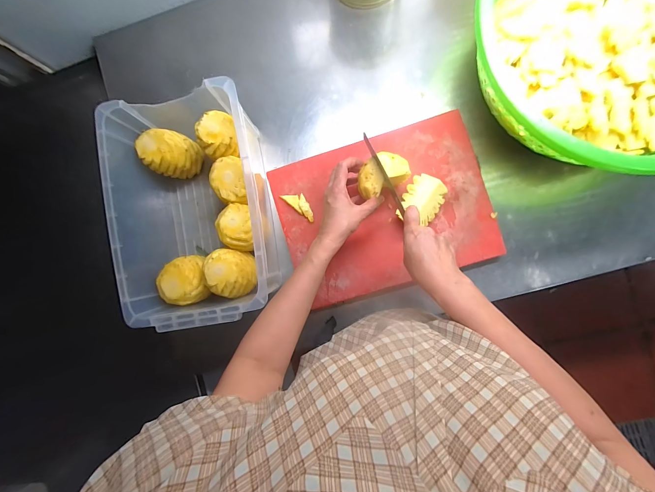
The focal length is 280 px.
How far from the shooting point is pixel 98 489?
20.9 centimetres

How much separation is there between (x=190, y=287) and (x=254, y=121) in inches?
14.37

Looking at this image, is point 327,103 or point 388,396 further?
point 327,103

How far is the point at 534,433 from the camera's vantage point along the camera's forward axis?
7.79 inches

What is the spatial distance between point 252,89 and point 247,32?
135 mm

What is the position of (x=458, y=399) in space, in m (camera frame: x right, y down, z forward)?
(0.105, 0.123, 0.228)

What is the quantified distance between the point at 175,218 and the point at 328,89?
0.429 m

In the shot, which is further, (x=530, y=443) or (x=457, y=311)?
(x=457, y=311)

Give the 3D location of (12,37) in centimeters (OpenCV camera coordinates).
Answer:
(-67.5, -44.5, 60.2)

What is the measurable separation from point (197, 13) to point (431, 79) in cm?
52.9

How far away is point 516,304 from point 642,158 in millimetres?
932

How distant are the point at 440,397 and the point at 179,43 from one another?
79.6 centimetres

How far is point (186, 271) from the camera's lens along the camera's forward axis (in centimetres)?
50.3

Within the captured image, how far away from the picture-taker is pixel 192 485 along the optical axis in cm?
20.0

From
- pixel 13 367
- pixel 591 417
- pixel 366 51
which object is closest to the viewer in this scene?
pixel 591 417

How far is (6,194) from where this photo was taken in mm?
845

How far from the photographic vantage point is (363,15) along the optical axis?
0.602 m

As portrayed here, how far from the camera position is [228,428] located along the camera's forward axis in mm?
244

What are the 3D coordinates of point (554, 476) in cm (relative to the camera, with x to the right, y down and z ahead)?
(14.0, 14.3, 17.6)

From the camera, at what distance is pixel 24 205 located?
884mm

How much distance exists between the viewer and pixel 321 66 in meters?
0.605

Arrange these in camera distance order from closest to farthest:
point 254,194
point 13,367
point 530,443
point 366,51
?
1. point 530,443
2. point 254,194
3. point 366,51
4. point 13,367
